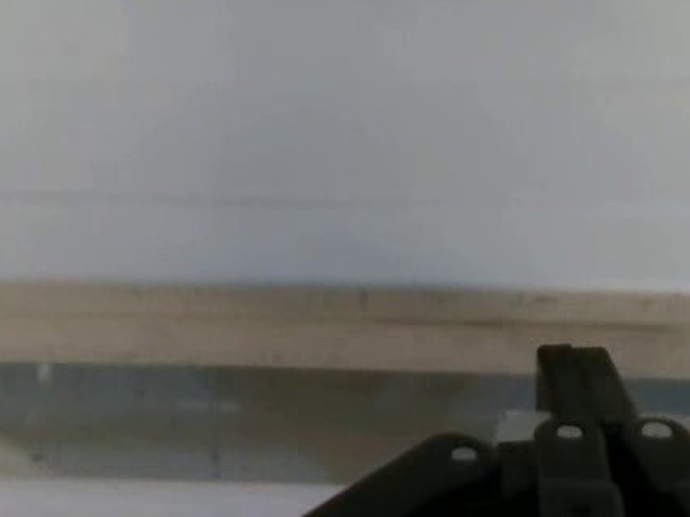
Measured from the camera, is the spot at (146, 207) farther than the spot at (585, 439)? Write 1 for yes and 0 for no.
1
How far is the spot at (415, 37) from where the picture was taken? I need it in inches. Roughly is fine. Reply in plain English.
The camera is 10 inches from the spot at (415, 37).
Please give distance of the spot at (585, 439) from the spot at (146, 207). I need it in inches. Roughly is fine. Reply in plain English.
I'd say 5 inches.
